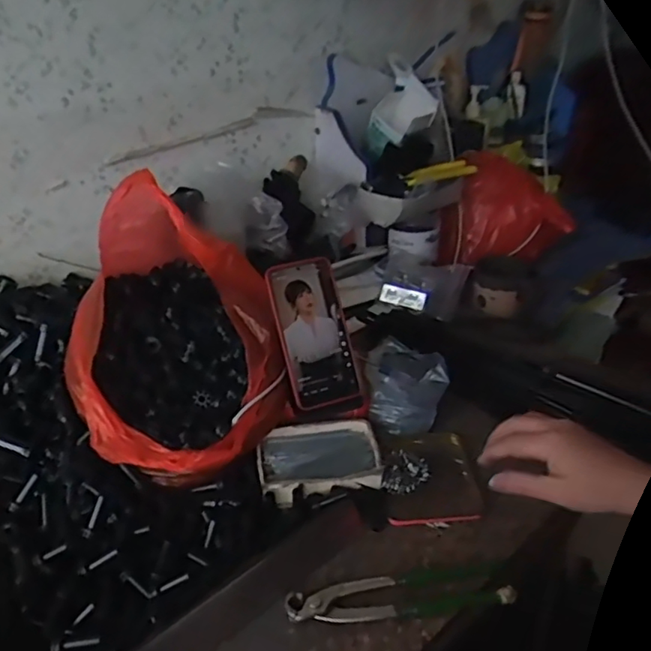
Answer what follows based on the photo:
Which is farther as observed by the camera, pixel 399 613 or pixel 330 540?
pixel 330 540

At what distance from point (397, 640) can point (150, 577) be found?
8.83 inches

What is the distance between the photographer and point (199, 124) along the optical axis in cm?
89.8

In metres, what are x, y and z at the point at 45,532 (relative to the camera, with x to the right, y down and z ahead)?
(-0.258, 0.190, 0.544)

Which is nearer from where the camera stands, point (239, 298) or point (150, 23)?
point (239, 298)

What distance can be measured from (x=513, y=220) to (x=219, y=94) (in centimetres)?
54.8

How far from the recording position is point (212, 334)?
0.649 m

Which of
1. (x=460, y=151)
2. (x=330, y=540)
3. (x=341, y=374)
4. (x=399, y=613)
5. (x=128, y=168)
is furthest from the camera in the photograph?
(x=460, y=151)

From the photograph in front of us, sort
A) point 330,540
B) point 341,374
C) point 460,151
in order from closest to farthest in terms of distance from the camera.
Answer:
point 330,540 → point 341,374 → point 460,151

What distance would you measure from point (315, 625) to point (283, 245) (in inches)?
21.96

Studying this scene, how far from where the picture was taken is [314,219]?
3.114 ft

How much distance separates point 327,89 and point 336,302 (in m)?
0.524

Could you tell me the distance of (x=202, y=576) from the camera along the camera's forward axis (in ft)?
1.776

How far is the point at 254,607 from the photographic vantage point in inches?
20.62

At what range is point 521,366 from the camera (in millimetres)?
769

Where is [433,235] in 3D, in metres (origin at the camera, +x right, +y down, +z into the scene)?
(0.187, -0.156, 1.027)

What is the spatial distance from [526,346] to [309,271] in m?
0.367

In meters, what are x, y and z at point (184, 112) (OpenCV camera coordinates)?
(-0.209, -0.316, 0.880)

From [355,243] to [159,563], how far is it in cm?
71.0

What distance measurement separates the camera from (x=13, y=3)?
685 mm

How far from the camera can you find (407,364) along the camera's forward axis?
28.52 inches

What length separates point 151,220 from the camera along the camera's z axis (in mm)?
679

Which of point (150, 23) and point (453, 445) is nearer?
point (453, 445)
